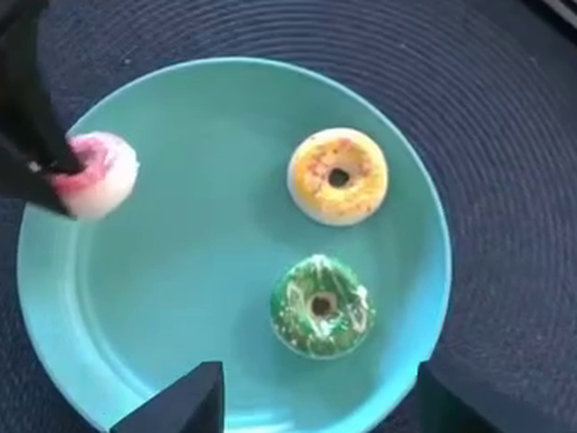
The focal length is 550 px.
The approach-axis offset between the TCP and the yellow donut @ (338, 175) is 18.9 centimetres.
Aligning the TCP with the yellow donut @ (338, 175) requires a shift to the right.
